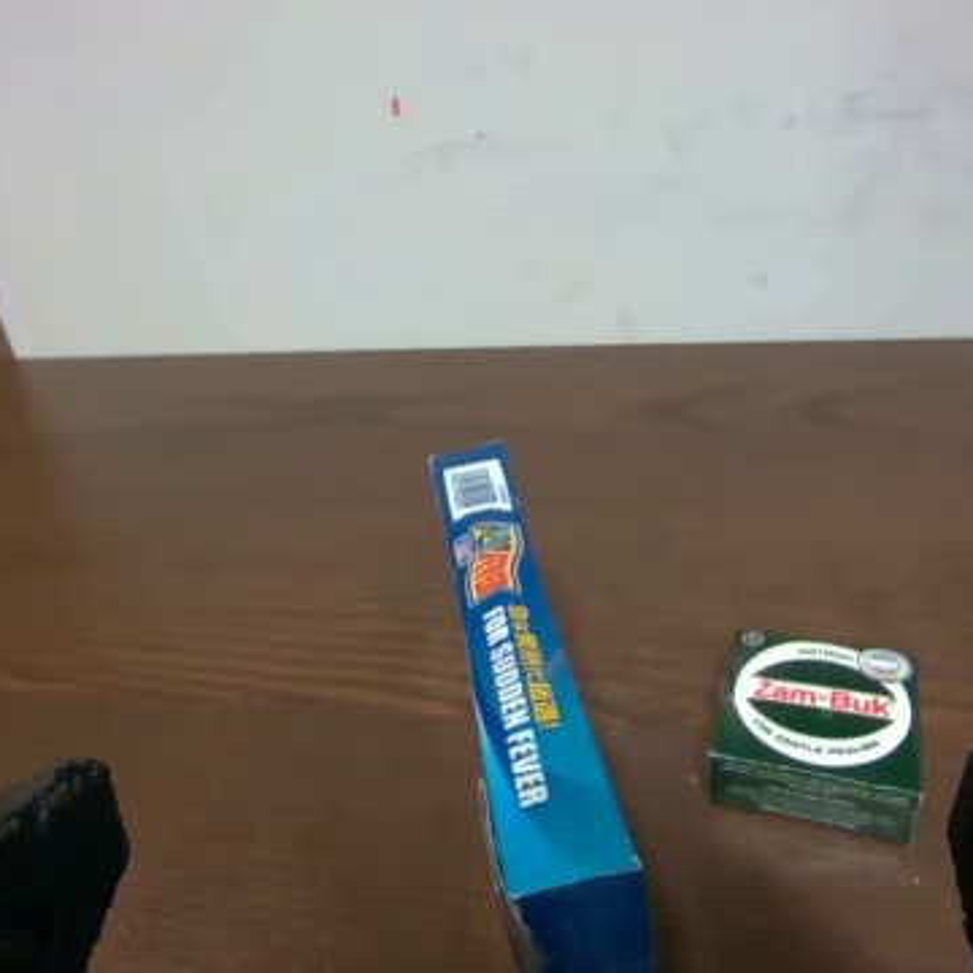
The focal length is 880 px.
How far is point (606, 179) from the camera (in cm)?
54.5
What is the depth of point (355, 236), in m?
0.595
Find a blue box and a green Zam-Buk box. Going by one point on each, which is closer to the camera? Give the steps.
Blue box: pixel (571, 879), depth ≈ 15.4 cm
Green Zam-Buk box: pixel (817, 744), depth ≈ 27.1 cm
Compare the depths: 15.4 < 27.1
Answer: blue box
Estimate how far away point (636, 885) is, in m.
0.157
